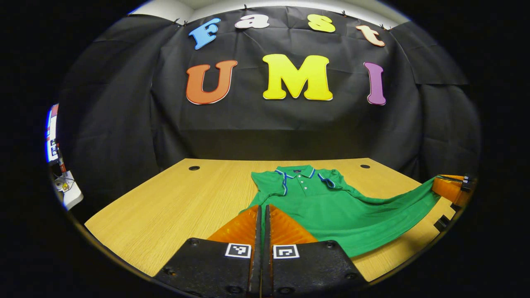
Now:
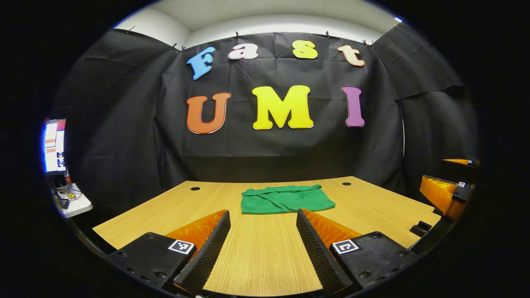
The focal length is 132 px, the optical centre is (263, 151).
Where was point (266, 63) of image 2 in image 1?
[279, 33]
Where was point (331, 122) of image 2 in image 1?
[352, 97]
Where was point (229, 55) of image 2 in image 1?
[236, 25]
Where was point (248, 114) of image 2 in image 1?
[257, 83]
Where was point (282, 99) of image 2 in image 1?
[298, 68]
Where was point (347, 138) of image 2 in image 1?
[367, 115]
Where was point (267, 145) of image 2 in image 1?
[279, 117]
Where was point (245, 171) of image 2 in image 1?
[252, 147]
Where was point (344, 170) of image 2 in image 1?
[361, 151]
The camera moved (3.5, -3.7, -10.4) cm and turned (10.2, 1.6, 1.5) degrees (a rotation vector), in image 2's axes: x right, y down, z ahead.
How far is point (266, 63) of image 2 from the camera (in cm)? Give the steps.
Match in image 1: (279, 33)
Lens distortion: too large to triangulate
Depth ≈ 66.7 cm
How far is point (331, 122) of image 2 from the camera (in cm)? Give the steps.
Match in image 1: (352, 97)
Lens distortion: too large to triangulate
Depth ≈ 71.1 cm
